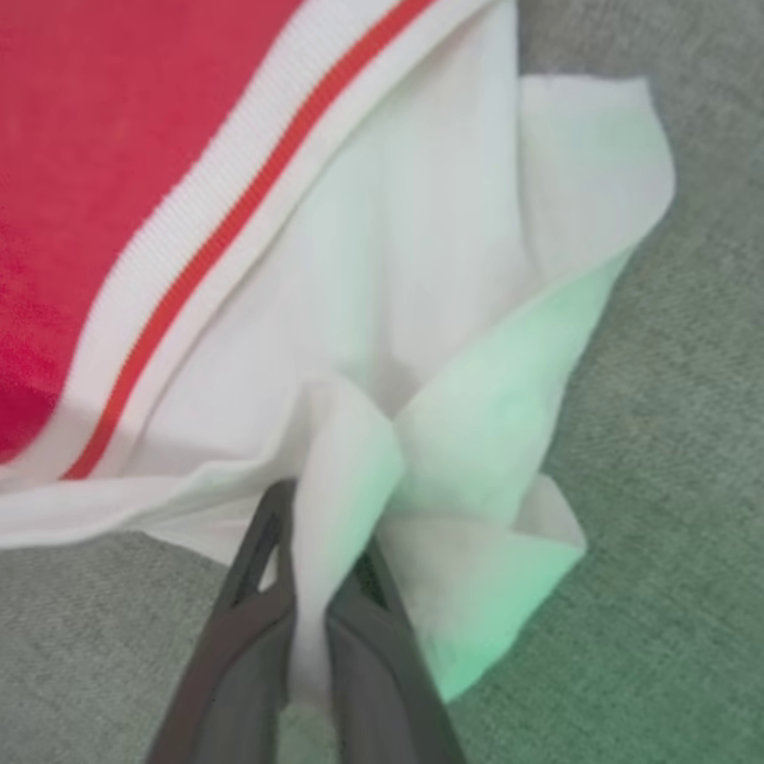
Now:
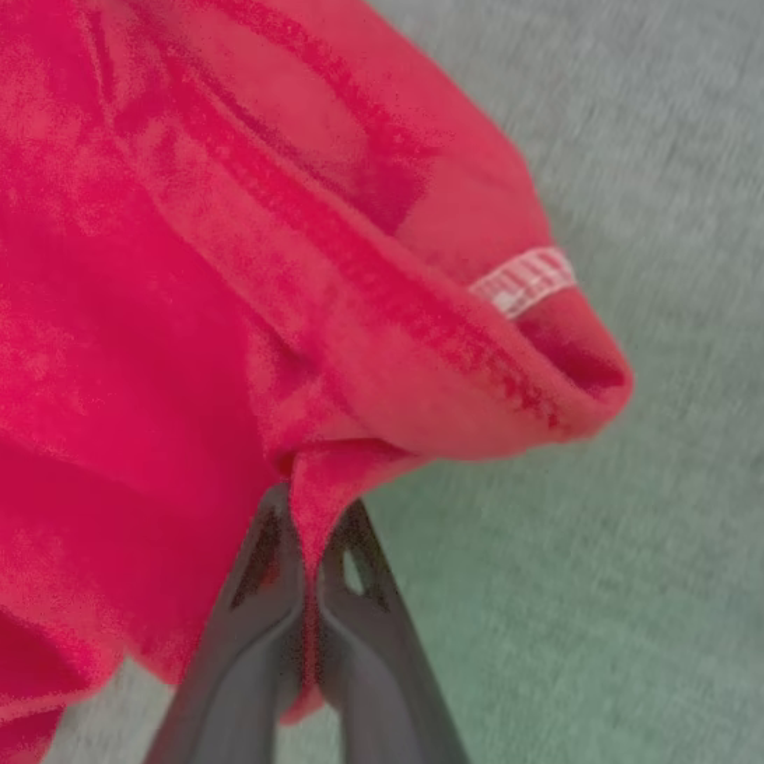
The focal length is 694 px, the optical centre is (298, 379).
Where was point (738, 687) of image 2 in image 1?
out of view
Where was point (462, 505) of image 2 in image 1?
out of view
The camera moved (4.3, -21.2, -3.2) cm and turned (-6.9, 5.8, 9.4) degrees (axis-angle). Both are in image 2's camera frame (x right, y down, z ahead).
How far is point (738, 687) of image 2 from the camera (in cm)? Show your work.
Same point in image 1: out of view, so can't triangulate
Depth by eye ≈ 12.8 cm
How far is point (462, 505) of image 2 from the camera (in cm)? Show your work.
Same point in image 1: out of view, so can't triangulate
Depth by eye ≈ 12.8 cm
